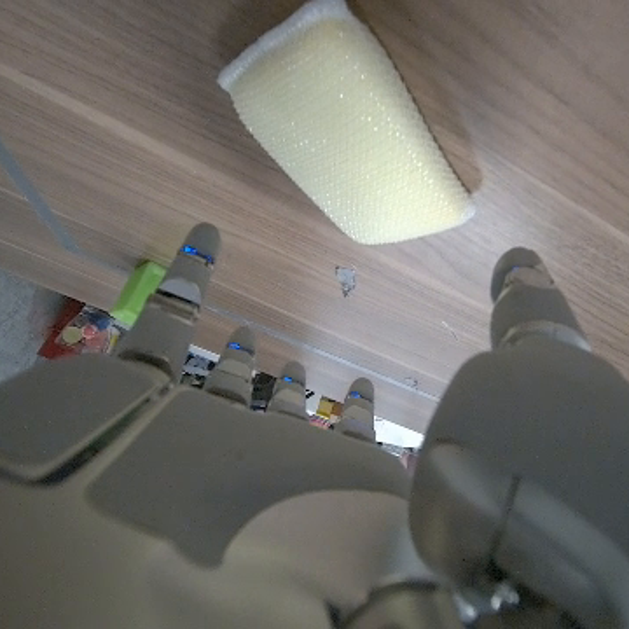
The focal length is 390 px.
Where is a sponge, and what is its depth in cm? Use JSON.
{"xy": [327, 110], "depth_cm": 15.0}
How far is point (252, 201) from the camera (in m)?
0.247
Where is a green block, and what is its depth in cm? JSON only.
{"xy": [140, 278], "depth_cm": 38.3}
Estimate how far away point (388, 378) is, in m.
0.505
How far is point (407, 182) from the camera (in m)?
0.169
